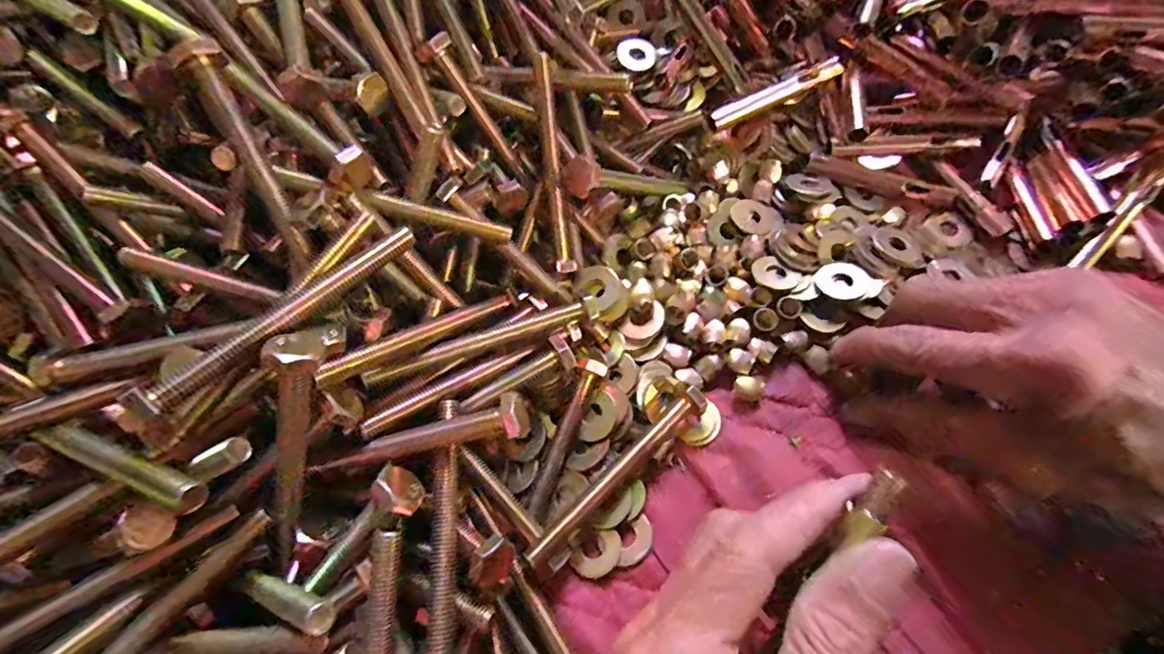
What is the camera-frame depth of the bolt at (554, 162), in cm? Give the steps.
Edges: (538, 54), (567, 273)
True span across the view ≈ 10.9 cm
Span in the image = √((567 − 538)² + (273 − 54)²) = 221 px
Focal length ≈ 520 px
Depth = focal length × true span / span in the image = 520 × 10.9 / 221 = 25.6 cm
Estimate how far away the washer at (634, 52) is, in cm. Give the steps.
Edges: (615, 55), (658, 55)
True span across the view ≈ 2.6 cm
Span in the image = 658 − 615 = 43 px
Depth = focal length × true span / span in the image = 520 × 2.6 / 43 = 31.4 cm
